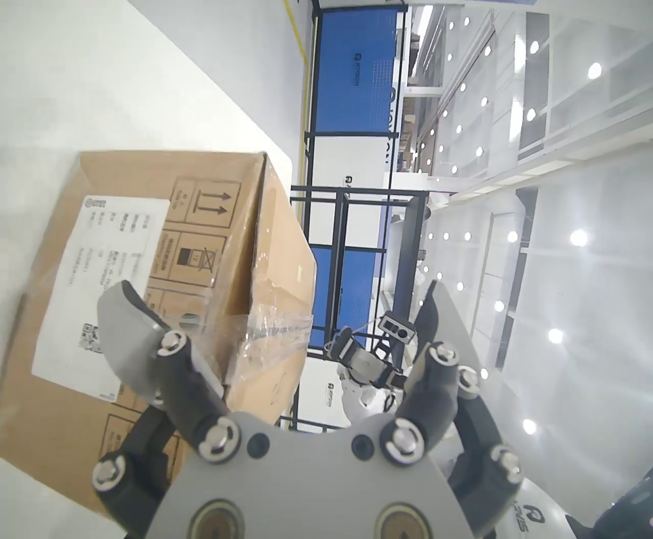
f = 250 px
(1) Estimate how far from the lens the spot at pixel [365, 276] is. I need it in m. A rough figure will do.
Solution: 3.22 m
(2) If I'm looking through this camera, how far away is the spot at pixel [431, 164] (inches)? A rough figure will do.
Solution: 210 in
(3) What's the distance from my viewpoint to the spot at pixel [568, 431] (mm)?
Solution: 3730 mm
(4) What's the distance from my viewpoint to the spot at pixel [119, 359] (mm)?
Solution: 77 mm
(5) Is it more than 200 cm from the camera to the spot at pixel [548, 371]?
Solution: yes
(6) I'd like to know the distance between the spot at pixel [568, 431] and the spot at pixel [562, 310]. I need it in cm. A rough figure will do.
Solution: 211 cm
